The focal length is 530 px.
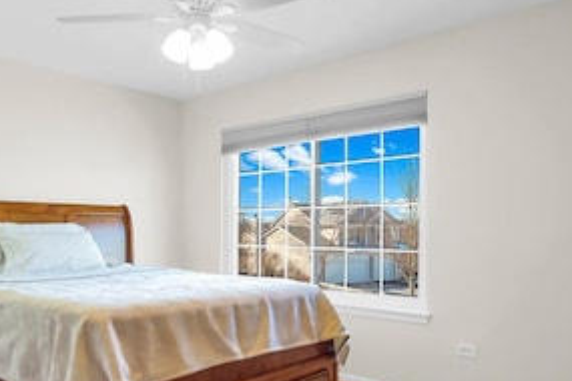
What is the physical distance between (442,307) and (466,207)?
0.67 metres

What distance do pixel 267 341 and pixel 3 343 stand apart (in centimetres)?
127

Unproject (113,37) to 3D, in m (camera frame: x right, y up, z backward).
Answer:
(-1.17, 1.01, -3.67)

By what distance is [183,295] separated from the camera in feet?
8.08

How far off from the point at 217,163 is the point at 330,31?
1.85 m

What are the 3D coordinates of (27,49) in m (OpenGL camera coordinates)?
(-1.86, 0.99, -3.88)

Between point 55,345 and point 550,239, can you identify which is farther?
point 550,239

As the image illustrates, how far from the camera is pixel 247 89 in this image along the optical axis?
4841mm

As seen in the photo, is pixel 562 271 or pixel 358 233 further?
pixel 358 233

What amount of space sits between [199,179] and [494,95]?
2787mm

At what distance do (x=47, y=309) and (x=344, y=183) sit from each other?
2.65m

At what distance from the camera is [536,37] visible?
10.8 feet

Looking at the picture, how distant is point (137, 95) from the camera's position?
16.4 feet

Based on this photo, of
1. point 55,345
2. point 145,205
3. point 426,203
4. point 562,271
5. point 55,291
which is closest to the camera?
point 55,345

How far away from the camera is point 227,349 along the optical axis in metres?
2.44

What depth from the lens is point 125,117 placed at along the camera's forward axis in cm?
488

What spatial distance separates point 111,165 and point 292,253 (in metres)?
1.78

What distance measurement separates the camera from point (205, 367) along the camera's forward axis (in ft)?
7.65

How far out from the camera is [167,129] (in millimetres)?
5274

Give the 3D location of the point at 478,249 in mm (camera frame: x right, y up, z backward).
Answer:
(1196, -389, -3395)

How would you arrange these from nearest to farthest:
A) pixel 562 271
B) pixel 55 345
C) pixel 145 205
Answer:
pixel 55 345 → pixel 562 271 → pixel 145 205

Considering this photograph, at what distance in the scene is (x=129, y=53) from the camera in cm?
399

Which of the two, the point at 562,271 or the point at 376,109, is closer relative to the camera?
the point at 562,271
